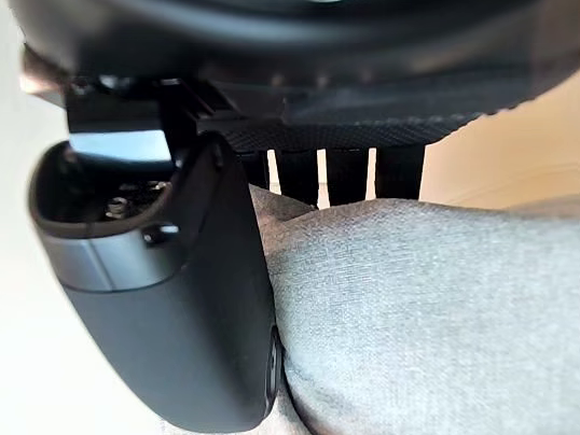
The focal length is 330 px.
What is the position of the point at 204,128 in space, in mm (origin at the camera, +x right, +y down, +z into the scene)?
(-19, -20, 76)

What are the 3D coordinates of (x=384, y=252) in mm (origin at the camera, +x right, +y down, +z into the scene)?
(26, 10, 88)

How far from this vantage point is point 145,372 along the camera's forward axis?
0.224ft

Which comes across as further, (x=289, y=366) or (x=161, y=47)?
(x=289, y=366)

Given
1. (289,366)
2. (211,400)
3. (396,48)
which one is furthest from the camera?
(289,366)

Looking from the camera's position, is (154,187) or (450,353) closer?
(154,187)

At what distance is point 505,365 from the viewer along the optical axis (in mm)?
84

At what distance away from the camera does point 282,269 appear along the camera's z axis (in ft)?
0.302

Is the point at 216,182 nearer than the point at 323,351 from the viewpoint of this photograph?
Yes

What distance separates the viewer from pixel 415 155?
0.307ft

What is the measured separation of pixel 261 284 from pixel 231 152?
3.3 cm

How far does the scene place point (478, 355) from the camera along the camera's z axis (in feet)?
0.281

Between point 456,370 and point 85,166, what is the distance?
0.331ft

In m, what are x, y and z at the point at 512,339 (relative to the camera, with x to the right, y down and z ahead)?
(0.062, 0.034, 0.086)

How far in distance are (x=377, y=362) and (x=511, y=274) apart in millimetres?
45

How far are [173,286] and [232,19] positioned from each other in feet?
0.134

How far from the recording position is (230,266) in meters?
0.068

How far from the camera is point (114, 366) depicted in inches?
2.80

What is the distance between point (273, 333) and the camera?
8.7 centimetres

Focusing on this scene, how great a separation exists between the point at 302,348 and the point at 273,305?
16 millimetres

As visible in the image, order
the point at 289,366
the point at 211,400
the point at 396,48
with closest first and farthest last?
the point at 396,48 → the point at 211,400 → the point at 289,366

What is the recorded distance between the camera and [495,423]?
0.269ft

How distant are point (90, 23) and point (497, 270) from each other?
4.08 inches
